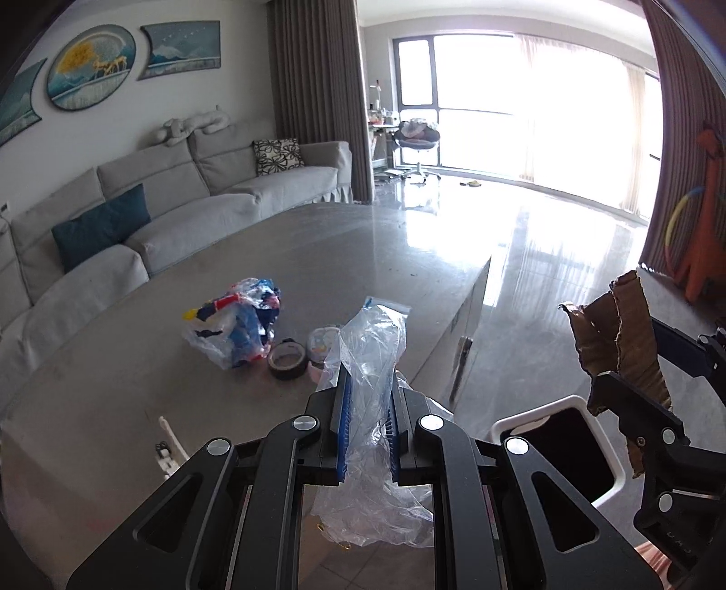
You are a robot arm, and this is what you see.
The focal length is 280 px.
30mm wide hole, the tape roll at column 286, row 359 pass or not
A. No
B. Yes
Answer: A.
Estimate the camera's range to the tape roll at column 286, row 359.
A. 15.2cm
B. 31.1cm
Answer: B.
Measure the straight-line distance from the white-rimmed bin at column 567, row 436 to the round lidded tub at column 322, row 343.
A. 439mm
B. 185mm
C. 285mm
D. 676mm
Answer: A.
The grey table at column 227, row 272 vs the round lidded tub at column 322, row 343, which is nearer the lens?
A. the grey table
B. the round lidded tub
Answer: B.
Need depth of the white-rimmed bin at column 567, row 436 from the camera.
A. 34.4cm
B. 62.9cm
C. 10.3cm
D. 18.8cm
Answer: A.
